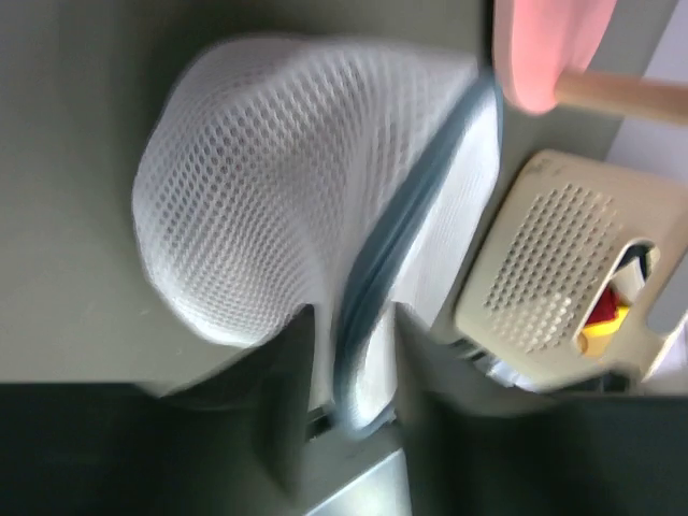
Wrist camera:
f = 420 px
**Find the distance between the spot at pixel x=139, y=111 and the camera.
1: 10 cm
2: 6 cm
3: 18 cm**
3

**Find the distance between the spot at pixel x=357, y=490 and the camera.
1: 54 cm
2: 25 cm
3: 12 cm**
1

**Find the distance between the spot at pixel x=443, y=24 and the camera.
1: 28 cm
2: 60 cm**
1

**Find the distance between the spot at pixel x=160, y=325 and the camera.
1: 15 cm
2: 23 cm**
2

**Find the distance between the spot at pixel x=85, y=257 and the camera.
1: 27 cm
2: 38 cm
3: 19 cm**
3

